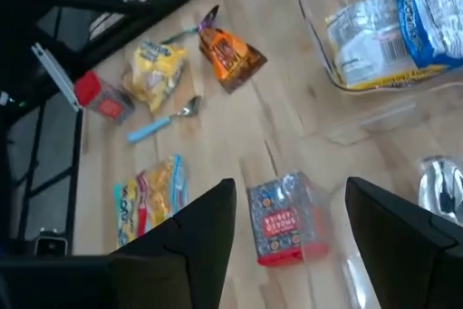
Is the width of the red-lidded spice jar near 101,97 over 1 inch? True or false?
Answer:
true
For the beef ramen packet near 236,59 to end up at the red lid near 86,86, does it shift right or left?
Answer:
left
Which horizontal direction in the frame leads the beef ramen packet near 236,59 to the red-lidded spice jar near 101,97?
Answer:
left
